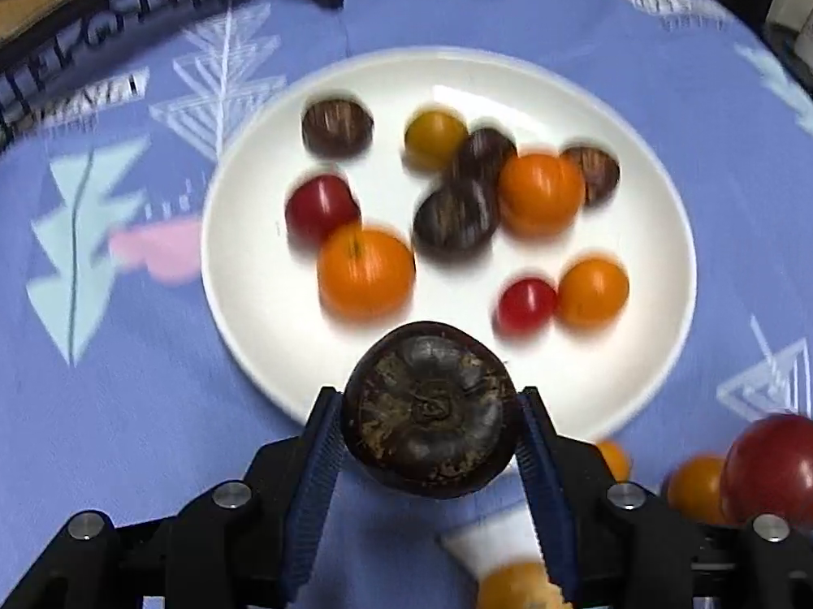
1. If I want to set a napkin beside the plum on the side away from the dark brown mangosteen, which side of the plum is that in the image, right or left?
a) right b) left
a) right
2. Going straight to the dark brown mangosteen from the plum, does the wrist move toward the image's right or left side?
a) left b) right
a) left
